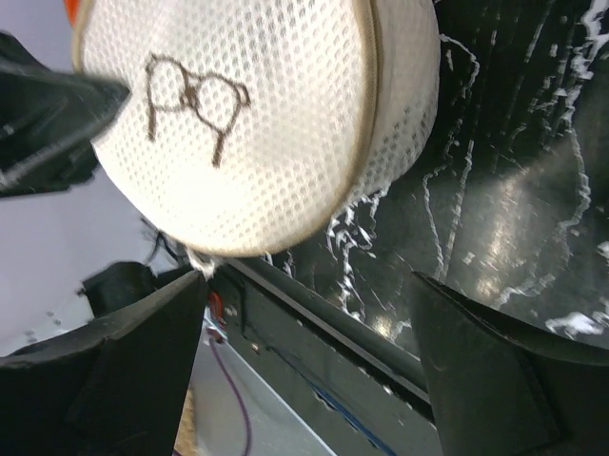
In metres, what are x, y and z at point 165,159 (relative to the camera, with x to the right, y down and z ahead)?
(-0.072, -0.037, 0.186)

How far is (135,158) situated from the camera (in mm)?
194

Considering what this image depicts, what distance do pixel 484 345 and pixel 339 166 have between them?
0.285 feet

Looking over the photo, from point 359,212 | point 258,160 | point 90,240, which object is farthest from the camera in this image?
point 90,240

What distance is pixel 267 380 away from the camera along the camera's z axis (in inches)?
17.96

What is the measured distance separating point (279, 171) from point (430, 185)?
11.5cm

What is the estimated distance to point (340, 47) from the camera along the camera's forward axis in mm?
133

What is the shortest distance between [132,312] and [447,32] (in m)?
0.21

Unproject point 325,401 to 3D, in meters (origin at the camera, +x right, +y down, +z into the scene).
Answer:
(0.017, 0.167, 0.366)

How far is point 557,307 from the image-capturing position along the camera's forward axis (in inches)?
7.50

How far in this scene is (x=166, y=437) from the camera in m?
0.11

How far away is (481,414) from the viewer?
0.09 m

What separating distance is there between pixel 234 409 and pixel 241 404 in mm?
40

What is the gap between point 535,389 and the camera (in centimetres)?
6.5

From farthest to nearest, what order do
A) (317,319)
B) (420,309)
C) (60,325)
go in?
(60,325) > (317,319) > (420,309)

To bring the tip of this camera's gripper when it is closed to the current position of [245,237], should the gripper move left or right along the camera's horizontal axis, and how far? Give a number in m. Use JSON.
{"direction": "left", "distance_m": 0.028}

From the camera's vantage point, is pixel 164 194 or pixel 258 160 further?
pixel 164 194

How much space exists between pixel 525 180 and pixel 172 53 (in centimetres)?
18.2

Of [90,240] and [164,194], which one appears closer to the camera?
[164,194]

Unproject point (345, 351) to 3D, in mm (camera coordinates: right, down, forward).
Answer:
(34, 109, 337)

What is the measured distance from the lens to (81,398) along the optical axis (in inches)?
2.71

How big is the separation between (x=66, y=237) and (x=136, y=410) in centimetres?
71.7

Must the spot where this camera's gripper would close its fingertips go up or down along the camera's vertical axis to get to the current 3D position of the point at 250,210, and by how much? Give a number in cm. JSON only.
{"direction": "up", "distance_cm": 2.9}

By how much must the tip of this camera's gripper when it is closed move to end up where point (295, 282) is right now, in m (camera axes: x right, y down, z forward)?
(-0.011, 0.032, 0.229)

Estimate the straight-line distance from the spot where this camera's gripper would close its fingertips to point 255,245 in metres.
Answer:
0.04

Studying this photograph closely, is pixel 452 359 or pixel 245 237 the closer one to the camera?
pixel 452 359

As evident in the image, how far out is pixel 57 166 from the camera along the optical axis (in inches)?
8.03
